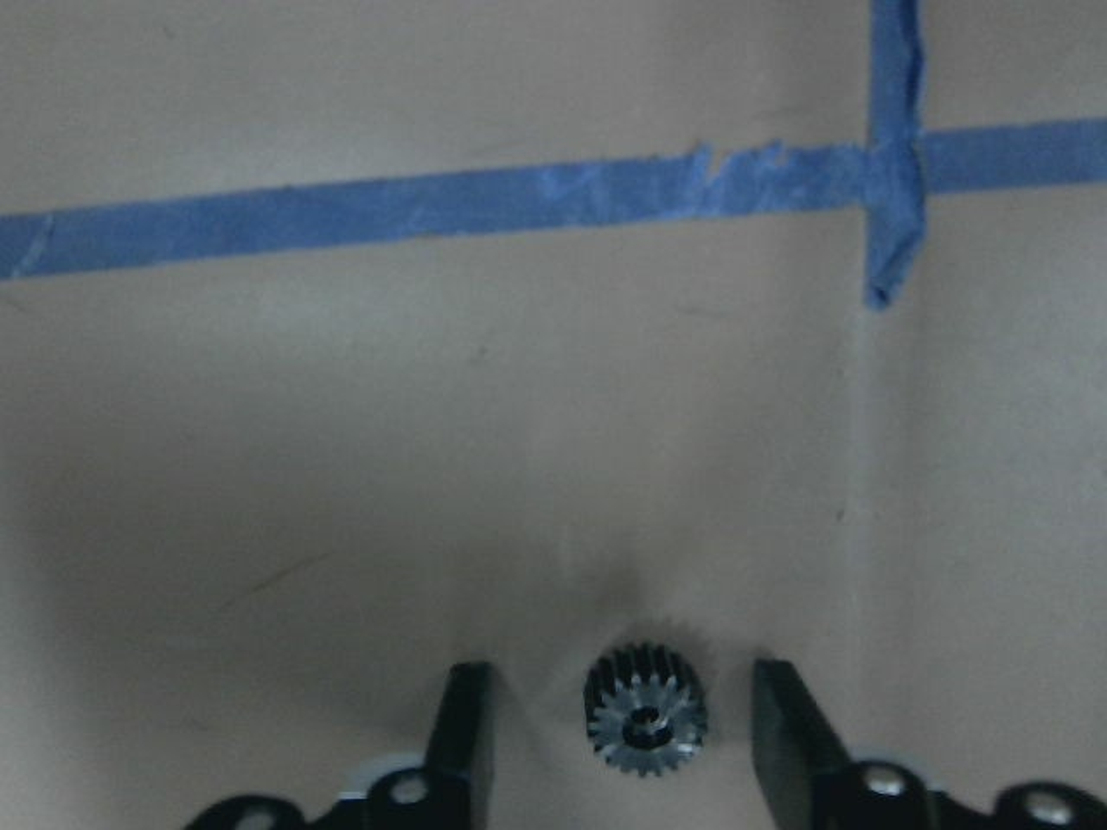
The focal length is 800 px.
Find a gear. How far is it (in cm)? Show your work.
Location: (644, 695)
Edges: (639, 646), (651, 771)
Size in pixels = √((651 - 639)² + (771 - 646)²) = 126 px
Real size ≈ 2.3 cm
Depth = focal length × real size / size in pixels = 800 × 2.3 / 126 = 14.6 cm
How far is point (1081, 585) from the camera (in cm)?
14.8
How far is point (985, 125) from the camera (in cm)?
12.6
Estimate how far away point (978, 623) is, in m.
0.15
